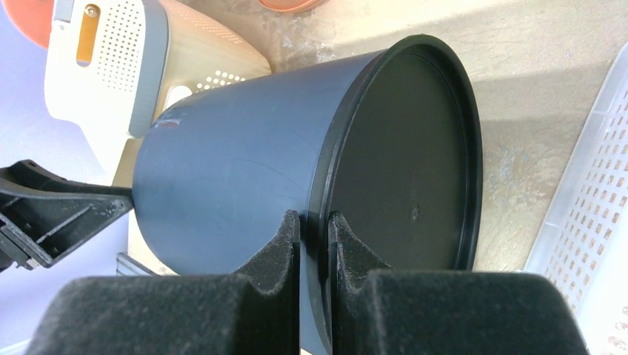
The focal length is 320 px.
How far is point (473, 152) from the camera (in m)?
0.260
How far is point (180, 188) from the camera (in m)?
0.229
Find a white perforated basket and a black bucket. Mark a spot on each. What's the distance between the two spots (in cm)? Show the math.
White perforated basket: at (578, 254), depth ≈ 21.7 cm
Black bucket: at (345, 136), depth ≈ 14.0 cm
Difference across the image ≈ 18.1 cm
Depth difference = 21.7 - 14.0 = 7.7 cm
Distance = sqrt(difference across the image^2 + depth difference^2) = sqrt(18.1^2 + 7.7^2) = 19.7 cm
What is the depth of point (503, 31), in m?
0.295
